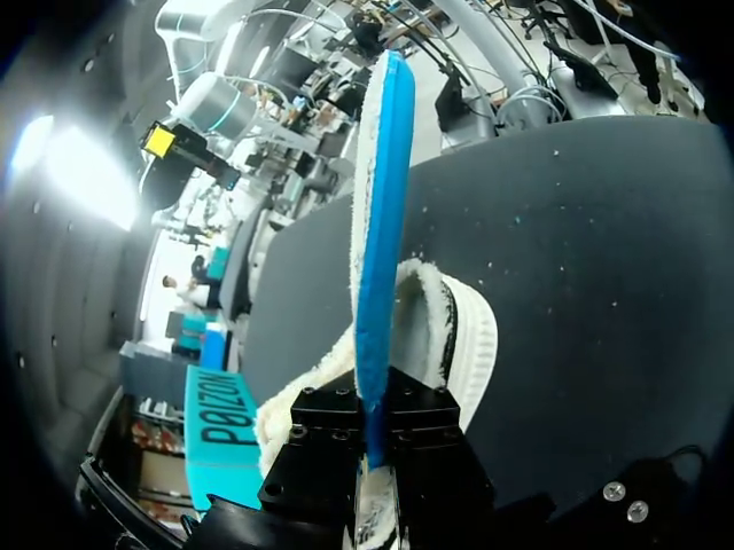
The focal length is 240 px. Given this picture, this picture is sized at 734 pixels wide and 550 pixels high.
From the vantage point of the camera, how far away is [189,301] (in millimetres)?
3175

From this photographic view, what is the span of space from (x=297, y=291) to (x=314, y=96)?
2067mm

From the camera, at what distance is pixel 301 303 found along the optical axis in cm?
35.6

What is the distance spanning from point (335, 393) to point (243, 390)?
20.99 inches

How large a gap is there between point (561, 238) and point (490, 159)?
9.4 cm

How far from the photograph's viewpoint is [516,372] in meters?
0.114

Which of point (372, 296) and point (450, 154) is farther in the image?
point (450, 154)

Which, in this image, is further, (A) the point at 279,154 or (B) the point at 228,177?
(A) the point at 279,154

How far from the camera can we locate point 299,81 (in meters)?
1.475

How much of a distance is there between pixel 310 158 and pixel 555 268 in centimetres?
246.5

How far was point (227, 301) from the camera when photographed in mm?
1260

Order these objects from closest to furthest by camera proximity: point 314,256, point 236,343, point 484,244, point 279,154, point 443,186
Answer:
1. point 484,244
2. point 443,186
3. point 314,256
4. point 236,343
5. point 279,154

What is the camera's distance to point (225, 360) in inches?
45.44

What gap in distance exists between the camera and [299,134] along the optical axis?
176.5 centimetres

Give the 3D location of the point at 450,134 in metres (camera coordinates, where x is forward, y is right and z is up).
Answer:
(0.815, 0.311, 0.592)

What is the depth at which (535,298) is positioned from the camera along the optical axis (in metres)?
0.118

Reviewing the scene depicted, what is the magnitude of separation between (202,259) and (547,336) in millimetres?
3668

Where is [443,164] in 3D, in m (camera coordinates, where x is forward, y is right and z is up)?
(0.207, 0.067, 0.112)

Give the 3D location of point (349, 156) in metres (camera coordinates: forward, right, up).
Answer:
(1.718, -0.186, 0.978)

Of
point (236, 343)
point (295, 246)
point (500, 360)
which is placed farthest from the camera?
point (236, 343)

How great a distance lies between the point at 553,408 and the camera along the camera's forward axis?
0.292 feet

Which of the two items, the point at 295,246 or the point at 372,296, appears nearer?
the point at 372,296

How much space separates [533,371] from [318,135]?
222.8cm
